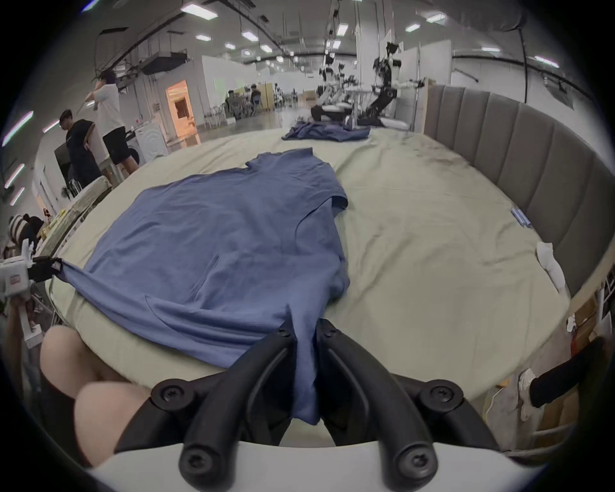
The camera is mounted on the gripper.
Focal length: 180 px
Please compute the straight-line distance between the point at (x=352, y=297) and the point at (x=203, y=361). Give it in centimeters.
17.0 cm.

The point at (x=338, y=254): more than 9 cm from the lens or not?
Yes.

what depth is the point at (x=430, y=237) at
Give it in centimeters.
25.2 cm.

